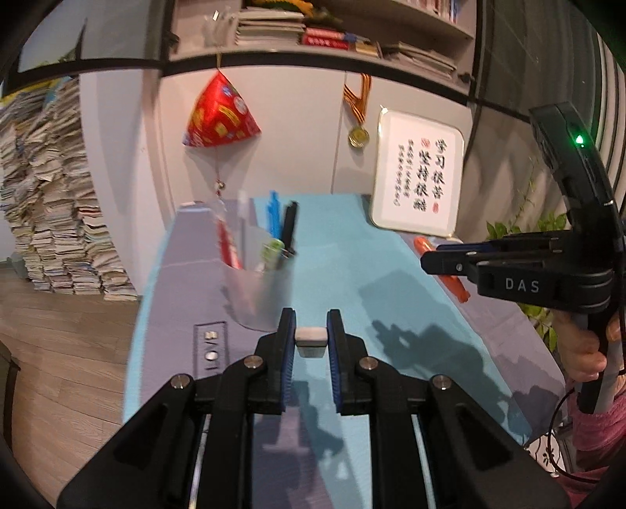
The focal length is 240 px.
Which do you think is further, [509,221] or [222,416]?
[509,221]

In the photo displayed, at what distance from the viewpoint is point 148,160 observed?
1.626 ft

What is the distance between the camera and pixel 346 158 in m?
0.696

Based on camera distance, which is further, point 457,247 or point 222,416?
point 457,247

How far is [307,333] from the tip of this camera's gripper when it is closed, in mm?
17

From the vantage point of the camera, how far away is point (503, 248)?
0.150 meters

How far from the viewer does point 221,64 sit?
1.468 feet

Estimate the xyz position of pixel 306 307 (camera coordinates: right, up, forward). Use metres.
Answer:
(-0.010, -0.064, 0.291)

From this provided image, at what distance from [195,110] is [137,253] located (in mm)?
519

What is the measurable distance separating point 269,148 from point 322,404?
2.080ft

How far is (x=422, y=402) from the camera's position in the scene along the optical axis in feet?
0.202

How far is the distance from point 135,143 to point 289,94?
43.4cm

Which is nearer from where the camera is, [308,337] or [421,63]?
[308,337]

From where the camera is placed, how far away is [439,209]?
43.5 centimetres

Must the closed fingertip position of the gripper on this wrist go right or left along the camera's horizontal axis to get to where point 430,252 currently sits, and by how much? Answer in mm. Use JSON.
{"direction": "right", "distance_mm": 89}

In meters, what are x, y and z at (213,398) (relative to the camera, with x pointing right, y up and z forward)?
(-0.032, -0.046, 0.062)

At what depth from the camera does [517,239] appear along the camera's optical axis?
14.2 cm

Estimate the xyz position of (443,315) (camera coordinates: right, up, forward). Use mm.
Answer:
(179, -84, 293)

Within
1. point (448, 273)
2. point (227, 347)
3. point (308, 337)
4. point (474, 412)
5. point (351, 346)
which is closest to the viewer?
point (474, 412)

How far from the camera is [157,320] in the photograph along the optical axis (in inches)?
9.59

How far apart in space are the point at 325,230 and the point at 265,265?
9.87 inches

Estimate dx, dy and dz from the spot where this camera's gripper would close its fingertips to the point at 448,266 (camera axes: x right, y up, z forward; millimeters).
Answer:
(97, 27, 24)

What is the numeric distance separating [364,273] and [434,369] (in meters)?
0.172

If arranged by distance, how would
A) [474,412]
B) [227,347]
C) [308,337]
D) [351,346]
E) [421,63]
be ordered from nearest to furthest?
1. [474,412]
2. [351,346]
3. [308,337]
4. [227,347]
5. [421,63]

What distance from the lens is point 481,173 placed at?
2.527 feet

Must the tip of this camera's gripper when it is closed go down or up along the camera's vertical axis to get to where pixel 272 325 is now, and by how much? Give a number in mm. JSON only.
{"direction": "down", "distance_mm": 43}

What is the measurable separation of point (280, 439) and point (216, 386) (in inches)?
6.03
